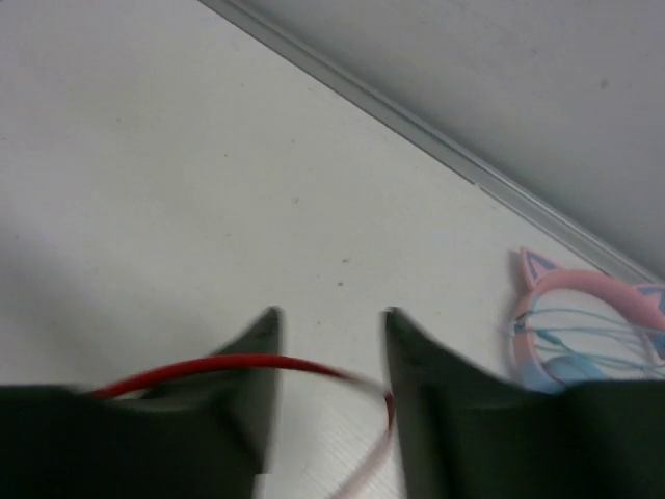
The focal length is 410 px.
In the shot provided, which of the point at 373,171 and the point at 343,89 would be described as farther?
the point at 343,89

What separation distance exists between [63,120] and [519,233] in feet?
1.764

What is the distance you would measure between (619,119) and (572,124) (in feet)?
0.149

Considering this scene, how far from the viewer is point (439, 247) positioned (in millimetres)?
458

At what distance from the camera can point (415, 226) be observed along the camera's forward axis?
0.465 metres

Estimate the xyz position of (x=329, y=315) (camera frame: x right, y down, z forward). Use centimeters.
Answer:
(-0.8, 6.3, 41.0)

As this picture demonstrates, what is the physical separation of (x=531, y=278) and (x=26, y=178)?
1.765 ft

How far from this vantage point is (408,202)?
1.565 ft

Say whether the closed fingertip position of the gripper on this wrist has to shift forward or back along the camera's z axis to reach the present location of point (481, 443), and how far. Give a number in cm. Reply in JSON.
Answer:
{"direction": "back", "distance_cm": 9.9}

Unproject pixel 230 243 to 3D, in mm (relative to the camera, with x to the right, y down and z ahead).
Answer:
(-112, -9, 425)

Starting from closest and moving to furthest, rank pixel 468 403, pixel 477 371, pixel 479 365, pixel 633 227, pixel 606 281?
pixel 468 403 → pixel 477 371 → pixel 479 365 → pixel 606 281 → pixel 633 227

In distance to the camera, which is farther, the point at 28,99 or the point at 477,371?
the point at 28,99

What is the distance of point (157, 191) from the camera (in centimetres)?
43.6

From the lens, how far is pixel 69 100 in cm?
46.5

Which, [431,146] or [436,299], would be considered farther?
[431,146]

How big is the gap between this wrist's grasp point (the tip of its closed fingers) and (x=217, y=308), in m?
0.275

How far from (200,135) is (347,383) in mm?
321

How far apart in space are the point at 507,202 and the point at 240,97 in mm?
359

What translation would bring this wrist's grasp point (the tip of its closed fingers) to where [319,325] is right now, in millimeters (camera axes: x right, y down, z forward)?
(-16, 49, 255)

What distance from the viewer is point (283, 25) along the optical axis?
23.28 inches

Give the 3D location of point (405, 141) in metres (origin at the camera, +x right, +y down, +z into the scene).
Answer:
(0.085, -0.138, 0.511)

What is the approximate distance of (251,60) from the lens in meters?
0.529

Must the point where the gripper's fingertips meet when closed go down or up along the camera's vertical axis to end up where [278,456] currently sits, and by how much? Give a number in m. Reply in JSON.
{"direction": "down", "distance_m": 0.155}

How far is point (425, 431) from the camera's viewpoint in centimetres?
7.3

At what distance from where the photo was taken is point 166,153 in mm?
456

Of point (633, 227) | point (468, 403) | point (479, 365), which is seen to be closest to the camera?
point (468, 403)

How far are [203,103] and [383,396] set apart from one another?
39.1 cm
